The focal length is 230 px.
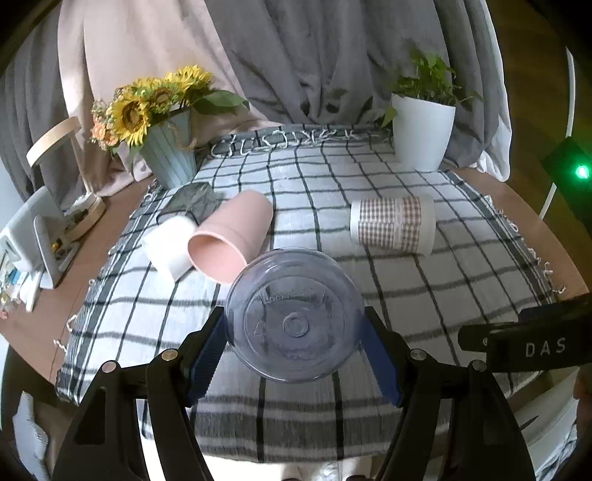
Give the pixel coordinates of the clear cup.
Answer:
[294, 320]

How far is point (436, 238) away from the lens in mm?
256

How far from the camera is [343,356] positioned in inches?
3.98

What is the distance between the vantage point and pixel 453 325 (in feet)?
0.567

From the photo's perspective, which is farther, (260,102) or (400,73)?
(260,102)

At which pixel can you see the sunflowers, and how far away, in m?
(148, 104), 0.255 m

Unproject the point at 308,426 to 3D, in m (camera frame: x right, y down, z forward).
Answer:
(0.011, 0.132, 0.134)

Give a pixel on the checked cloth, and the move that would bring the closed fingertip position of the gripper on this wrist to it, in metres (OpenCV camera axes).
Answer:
[426, 296], offset (0.136, 0.012, 0.071)

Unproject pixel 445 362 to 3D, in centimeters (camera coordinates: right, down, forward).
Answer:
(13.5, 9.8, 15.0)

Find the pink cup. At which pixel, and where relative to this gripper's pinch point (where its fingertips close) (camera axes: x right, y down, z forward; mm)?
[231, 237], offset (-56, -47, 71)

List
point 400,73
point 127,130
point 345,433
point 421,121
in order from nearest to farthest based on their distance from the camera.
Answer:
point 345,433, point 127,130, point 421,121, point 400,73

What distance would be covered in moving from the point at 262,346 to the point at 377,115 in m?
0.607

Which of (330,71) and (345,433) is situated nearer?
(345,433)

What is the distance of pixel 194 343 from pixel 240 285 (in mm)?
39

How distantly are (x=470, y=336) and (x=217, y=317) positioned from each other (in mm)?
155

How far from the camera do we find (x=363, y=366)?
0.165m

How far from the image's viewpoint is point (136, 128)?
0.281m

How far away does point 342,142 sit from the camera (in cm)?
50.6

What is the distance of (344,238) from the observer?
0.275m

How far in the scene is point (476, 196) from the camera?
310 mm

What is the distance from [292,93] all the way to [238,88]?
156mm

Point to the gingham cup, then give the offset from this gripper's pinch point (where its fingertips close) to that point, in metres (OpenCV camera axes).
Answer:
[392,226], offset (0.102, -0.060, 0.086)
